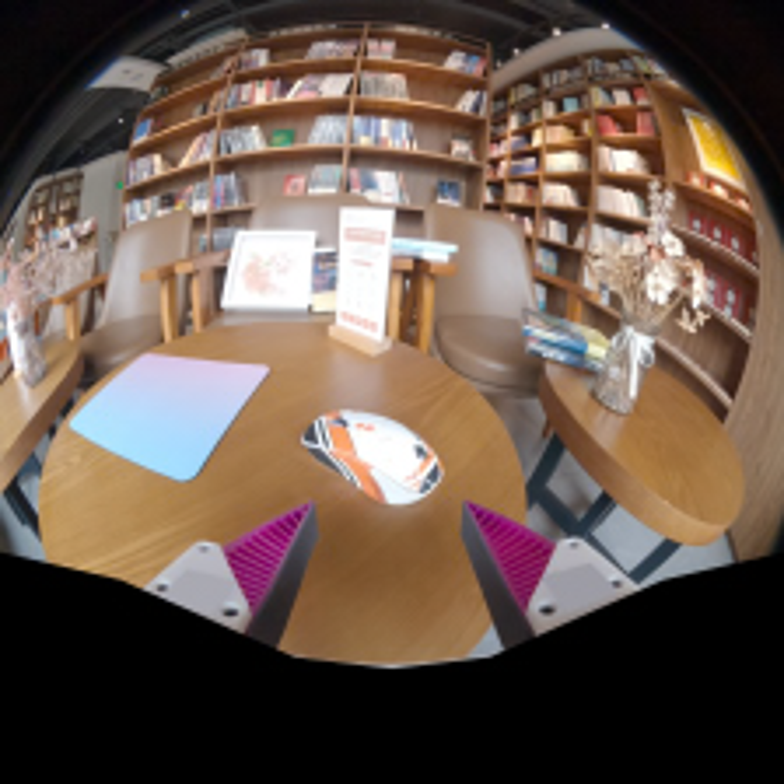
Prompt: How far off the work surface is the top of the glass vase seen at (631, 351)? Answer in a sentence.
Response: Its top is 13.7 centimetres up.

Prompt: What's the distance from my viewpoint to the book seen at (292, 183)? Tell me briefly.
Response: Approximately 160.5 centimetres.

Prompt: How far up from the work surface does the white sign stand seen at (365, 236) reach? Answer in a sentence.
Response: It stands 19.9 centimetres high.

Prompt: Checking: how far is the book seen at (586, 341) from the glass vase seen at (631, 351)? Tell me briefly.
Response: Approximately 18.6 centimetres.

